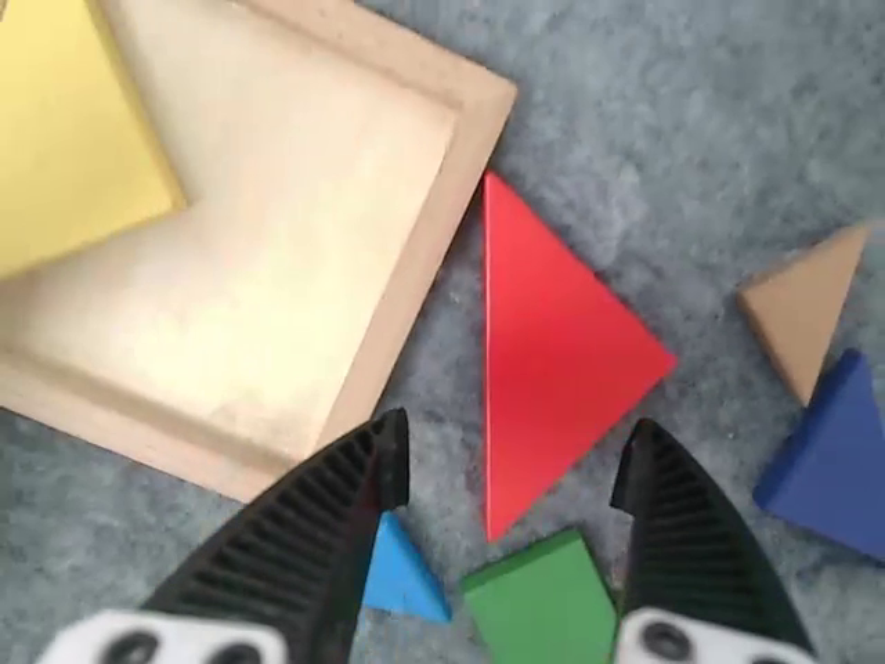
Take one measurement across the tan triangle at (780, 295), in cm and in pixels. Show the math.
Actual size ≈ 2.4 cm
Edge pixels: (745, 283), (839, 316)
Size in pixels = √((839 − 745)² + (316 − 283)²) = 100 px
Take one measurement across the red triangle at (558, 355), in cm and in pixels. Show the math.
Actual size ≈ 4.7 cm
Edge pixels: (485, 356), (670, 355)
Size in pixels = √((670 − 485)² + (356 − 355)²) = 185 px
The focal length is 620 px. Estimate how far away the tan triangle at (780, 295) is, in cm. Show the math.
Depth = focal length × actual size / size in pixels = 620 × 2.4 / 100 = 14.9 cm
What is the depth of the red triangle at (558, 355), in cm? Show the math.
Depth = focal length × actual size / size in pixels = 620 × 4.7 / 185 = 15.8 cm
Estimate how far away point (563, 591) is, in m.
0.168
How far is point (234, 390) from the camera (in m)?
0.166
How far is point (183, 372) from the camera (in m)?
0.165
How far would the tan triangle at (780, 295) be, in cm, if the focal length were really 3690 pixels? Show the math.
Depth = focal length × actual size / size in pixels = 3690 × 2.4 / 100 = 88.6 cm
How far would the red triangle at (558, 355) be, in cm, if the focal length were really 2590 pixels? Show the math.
Depth = focal length × actual size / size in pixels = 2590 × 4.7 / 185 = 65.8 cm
